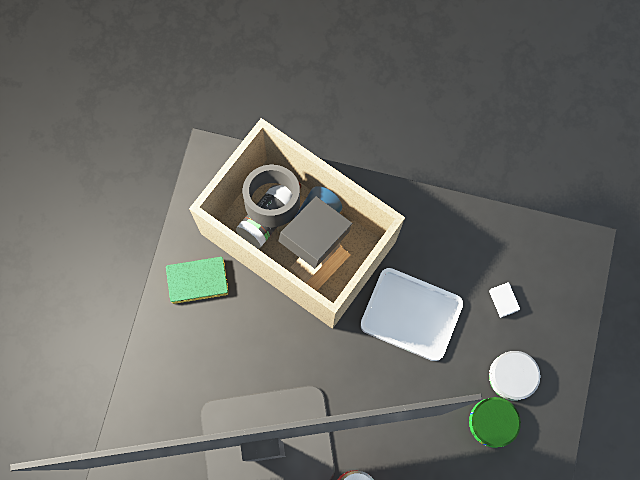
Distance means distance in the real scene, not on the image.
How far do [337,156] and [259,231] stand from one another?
1.083 meters

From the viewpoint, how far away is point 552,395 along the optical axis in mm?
1593

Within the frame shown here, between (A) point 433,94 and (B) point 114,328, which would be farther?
(A) point 433,94

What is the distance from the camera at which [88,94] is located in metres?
2.641

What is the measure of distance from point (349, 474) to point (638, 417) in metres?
1.289

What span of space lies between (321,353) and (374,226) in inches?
9.74

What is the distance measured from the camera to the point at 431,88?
2.657 m

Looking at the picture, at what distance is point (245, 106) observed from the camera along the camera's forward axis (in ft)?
8.652

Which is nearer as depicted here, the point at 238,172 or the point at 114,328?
the point at 238,172

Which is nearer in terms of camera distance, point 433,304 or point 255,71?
point 433,304

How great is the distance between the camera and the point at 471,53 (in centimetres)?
268.6

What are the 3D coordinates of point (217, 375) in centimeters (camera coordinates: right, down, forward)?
(-18.3, 24.2, 159.5)

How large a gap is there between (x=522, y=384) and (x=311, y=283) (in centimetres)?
40.9

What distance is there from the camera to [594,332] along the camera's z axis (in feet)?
5.319

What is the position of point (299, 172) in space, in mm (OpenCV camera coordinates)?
(-37, -123, 1625)

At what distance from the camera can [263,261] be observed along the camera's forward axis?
1.473 meters

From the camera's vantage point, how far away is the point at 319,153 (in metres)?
2.604
